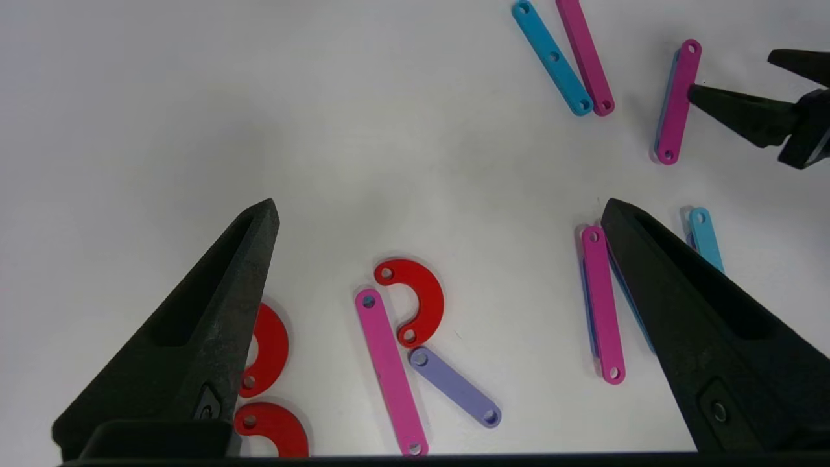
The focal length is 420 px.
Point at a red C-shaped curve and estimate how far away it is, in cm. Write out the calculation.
Pixel: (260, 373)
Opposite edges: (257, 394), (277, 315)
Apparent span = √((277 - 257)² + (394 - 315)²) = 81 px
True span ≈ 5.6 cm
Distance = focal length · true span / apparent span = 420 · 5.6 / 81 = 29.0 cm
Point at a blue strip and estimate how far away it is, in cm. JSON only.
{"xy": [528, 20], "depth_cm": 37.5}
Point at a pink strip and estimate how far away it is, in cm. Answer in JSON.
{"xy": [373, 316], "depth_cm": 31.2}
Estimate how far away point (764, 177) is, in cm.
40.6
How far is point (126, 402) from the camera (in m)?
0.066
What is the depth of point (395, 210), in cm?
33.7
